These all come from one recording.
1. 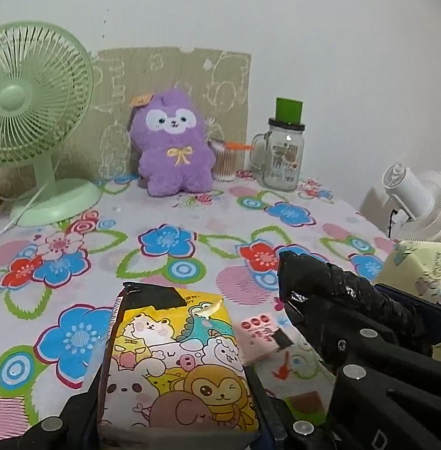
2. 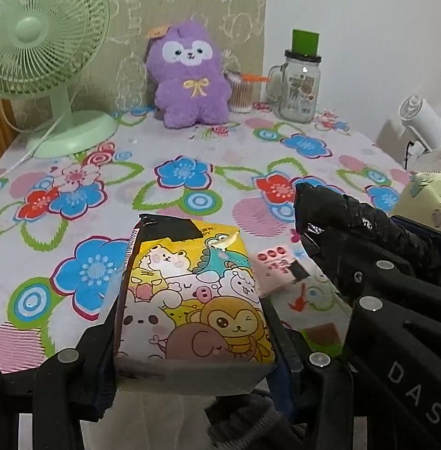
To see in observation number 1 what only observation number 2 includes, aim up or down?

down

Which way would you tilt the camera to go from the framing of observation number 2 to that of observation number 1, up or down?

up

